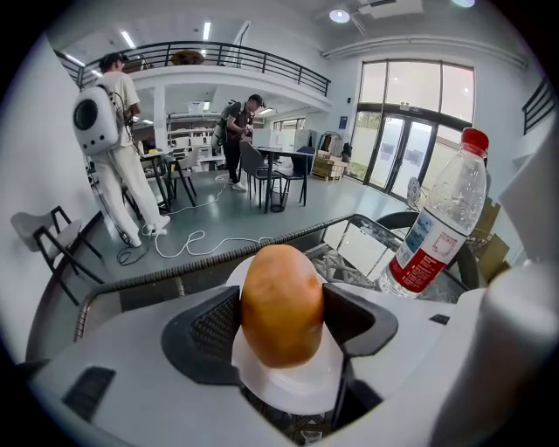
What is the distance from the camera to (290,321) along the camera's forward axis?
3.53 inches

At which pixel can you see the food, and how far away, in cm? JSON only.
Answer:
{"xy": [282, 305], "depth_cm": 9.2}

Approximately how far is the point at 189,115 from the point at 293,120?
4788 mm

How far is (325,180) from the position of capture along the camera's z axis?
11.259 feet

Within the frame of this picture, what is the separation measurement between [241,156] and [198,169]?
252.8cm

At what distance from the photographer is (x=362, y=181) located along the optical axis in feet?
12.498

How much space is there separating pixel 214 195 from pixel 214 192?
116 millimetres

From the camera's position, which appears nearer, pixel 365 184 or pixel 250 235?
pixel 250 235

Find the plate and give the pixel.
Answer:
(293, 389)

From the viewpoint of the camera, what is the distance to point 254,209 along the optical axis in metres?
1.652

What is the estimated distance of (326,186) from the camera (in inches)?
114.95

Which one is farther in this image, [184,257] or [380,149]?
[380,149]

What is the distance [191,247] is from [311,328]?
1.223 metres

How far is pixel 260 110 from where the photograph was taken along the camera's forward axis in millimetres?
4564

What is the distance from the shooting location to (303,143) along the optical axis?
15.627 feet

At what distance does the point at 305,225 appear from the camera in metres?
1.473

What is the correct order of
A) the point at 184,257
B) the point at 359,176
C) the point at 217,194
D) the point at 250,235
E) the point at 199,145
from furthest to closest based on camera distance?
1. the point at 359,176
2. the point at 199,145
3. the point at 217,194
4. the point at 250,235
5. the point at 184,257

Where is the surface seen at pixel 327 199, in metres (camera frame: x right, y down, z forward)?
(0.820, -0.396, 2.220)

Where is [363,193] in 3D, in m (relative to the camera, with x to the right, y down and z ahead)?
(2.083, -0.718, 2.943)
